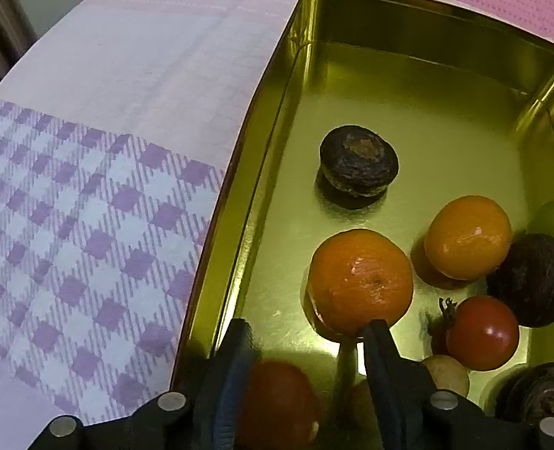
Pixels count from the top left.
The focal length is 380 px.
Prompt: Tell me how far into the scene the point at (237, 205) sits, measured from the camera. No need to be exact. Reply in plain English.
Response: 14 cm.

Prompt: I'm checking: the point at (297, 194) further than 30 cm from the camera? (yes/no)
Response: no

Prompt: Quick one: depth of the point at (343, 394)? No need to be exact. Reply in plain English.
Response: The depth is 14 cm.

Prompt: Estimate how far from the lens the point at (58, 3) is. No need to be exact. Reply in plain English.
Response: About 66 cm.

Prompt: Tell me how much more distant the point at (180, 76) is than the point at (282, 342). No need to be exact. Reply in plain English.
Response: About 7 cm further away.

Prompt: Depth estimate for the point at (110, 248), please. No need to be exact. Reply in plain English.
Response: Estimated at 17 cm.

